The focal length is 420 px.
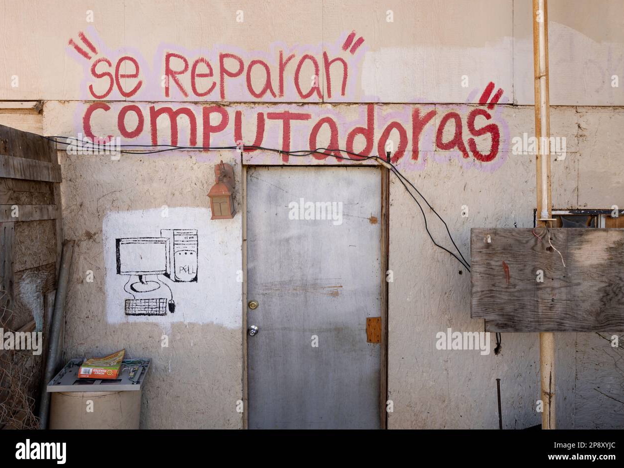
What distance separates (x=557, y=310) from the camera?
2887mm

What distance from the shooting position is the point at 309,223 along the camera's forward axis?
351cm

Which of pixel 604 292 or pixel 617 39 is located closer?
pixel 604 292

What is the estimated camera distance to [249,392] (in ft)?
11.6

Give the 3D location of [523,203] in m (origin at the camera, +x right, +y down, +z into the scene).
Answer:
(1.73, -0.25, 3.44)

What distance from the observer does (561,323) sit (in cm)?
288

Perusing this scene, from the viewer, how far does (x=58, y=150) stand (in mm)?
3315

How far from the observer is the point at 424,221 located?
3.42 meters

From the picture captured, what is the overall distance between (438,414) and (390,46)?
2993mm

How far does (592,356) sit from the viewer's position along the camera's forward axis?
3471 mm

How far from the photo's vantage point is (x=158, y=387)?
3386 mm

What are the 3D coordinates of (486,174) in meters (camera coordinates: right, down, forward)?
(1.41, -0.48, 3.43)

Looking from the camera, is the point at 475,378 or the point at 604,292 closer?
the point at 604,292

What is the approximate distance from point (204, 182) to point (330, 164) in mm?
1012

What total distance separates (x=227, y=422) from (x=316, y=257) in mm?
1504

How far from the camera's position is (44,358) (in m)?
3.12

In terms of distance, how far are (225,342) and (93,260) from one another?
1235 mm

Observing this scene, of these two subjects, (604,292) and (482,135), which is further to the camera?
(482,135)

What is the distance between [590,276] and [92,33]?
13.4 ft

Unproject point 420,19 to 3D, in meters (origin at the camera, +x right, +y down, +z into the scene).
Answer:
(0.87, -1.71, 3.37)

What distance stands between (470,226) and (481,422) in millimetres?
1606
